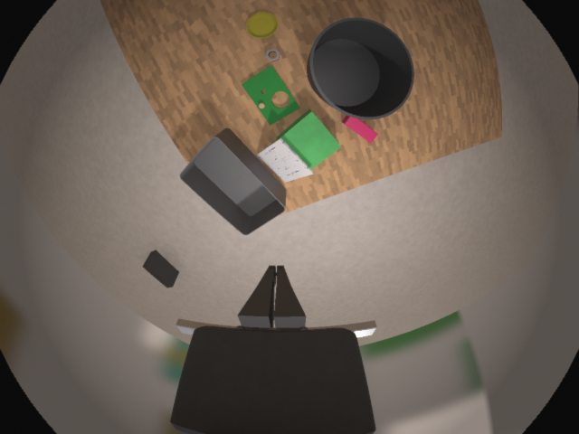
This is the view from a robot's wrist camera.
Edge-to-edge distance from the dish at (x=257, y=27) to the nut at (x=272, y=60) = 1.2 inches
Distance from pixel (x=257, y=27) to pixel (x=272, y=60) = 3.4 inches
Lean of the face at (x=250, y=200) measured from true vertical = 90°
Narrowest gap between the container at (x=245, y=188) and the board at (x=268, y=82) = 2.9 inches
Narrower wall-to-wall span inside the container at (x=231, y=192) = 5.2 inches
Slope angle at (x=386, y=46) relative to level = 89°
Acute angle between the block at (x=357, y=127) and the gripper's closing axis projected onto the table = 31°
